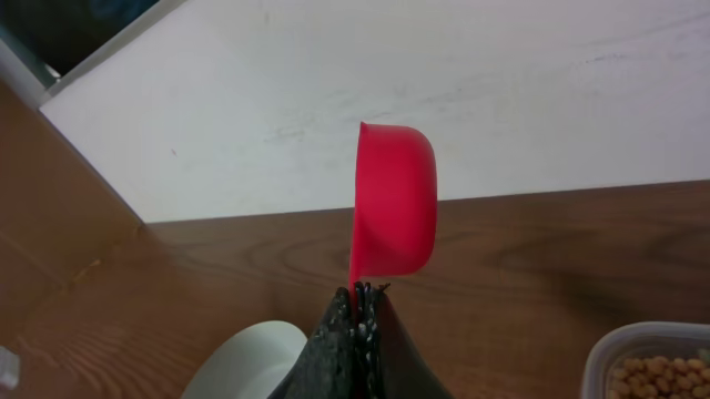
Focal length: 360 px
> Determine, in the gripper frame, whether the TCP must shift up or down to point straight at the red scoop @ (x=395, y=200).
Up
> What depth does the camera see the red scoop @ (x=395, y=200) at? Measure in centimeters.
9.9 centimetres
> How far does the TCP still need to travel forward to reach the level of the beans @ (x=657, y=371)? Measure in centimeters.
6.3 centimetres
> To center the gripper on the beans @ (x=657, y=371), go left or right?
Right
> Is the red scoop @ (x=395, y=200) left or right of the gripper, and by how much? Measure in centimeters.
Right by 1.2 centimetres
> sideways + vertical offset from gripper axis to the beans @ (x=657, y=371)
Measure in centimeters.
Right by 16.2 centimetres, then down by 9.1 centimetres
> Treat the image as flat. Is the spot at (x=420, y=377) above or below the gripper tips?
Below
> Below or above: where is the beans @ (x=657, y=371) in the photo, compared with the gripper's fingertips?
Below
